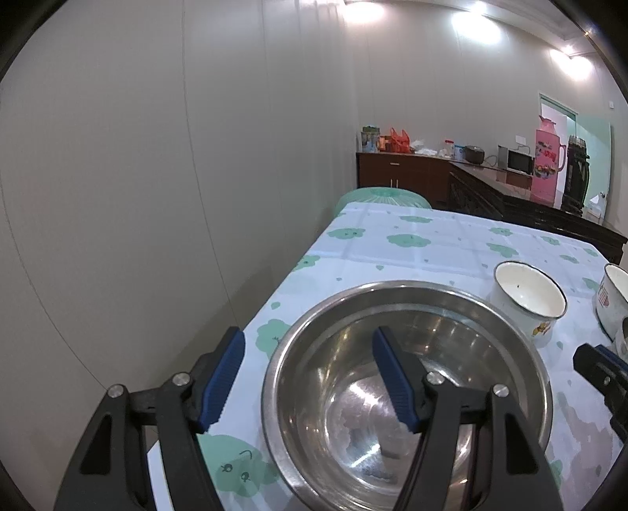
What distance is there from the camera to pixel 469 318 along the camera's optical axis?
0.503 feet

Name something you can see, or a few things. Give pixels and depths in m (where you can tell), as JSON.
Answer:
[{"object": "large steel bowl", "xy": [359, 408], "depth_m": 0.145}, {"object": "dark sideboard", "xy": [472, 185], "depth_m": 0.955}, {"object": "pink thermos", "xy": [545, 165]}, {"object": "green stool", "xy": [379, 199]}]

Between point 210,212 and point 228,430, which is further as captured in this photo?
point 210,212

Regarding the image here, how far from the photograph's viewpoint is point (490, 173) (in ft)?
6.74

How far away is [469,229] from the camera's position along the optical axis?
0.41m

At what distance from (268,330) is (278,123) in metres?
0.77

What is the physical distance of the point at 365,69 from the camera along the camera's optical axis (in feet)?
7.18

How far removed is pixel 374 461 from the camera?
10.8 centimetres

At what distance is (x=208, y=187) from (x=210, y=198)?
0.087 ft

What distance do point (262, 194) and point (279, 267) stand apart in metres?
0.28

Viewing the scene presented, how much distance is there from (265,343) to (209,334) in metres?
0.39

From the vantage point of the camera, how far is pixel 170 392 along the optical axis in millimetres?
60

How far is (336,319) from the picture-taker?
0.16 m

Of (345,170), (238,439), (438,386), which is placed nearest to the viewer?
(438,386)

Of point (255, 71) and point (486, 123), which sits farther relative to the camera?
point (486, 123)

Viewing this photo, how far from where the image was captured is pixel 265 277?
788mm

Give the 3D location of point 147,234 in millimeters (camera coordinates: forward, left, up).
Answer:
(352, 294, 42)

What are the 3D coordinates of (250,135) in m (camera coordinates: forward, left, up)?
(0.621, 0.180, 0.348)
